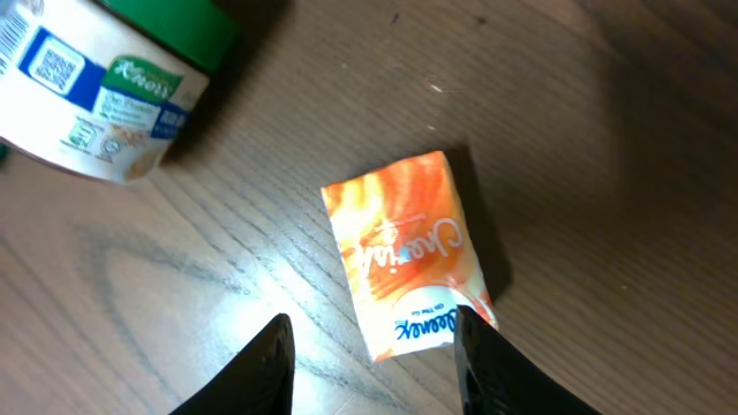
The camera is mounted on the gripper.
- Please, the length of the small orange-edged packet, in cm? Round it. Return JSON.
- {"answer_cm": 7}
- Let's figure out how wide the small orange-edged packet is. I need it in cm. Round it. Return JSON.
- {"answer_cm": 5}
- Estimate, in the real 3D scene, the distance from the small orange-edged packet at column 396, row 212 to the green lid at column 186, row 23. I need it in cm. Round it. Return JSON.
- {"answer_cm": 11}
